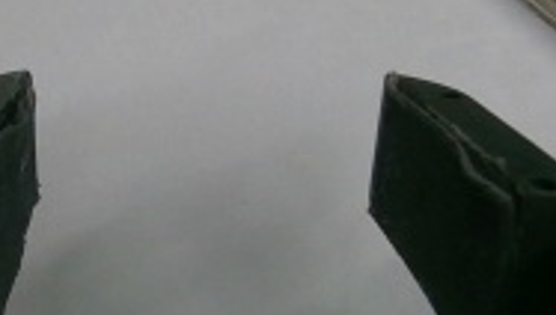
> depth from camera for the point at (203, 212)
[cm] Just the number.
12.5
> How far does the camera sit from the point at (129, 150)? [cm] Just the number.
12.8
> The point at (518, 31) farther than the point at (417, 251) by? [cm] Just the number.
7.9
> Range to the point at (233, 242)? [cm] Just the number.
12.3
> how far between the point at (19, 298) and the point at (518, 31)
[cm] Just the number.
13.5
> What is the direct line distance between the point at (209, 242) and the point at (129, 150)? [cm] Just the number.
2.5
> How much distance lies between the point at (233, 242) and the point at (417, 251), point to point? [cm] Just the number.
3.9
